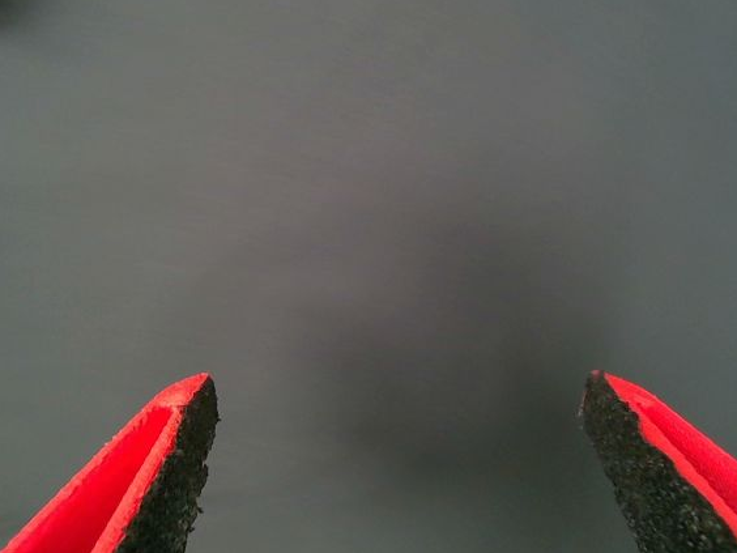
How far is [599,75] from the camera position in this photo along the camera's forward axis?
18.0cm

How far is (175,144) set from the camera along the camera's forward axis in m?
0.179

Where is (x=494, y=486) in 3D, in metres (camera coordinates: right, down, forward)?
(0.052, 0.087, 0.208)

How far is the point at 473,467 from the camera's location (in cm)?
20.6

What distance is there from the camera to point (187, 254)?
18.8cm

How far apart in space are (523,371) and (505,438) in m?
0.029

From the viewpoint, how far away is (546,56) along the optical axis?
17.8cm

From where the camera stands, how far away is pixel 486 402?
20.1cm

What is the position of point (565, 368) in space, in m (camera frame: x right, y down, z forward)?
(0.077, 0.036, 0.198)

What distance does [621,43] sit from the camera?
17.9 cm

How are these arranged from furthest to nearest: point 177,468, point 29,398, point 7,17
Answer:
point 29,398 → point 7,17 → point 177,468

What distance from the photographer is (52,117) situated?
176mm

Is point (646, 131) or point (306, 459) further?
point (306, 459)

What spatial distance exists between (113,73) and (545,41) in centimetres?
15.3

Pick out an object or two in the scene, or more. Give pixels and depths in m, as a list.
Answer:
- bare dark mat (367, 186): 0.184 m

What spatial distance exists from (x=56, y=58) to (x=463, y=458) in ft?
0.701

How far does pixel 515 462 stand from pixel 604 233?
97 mm
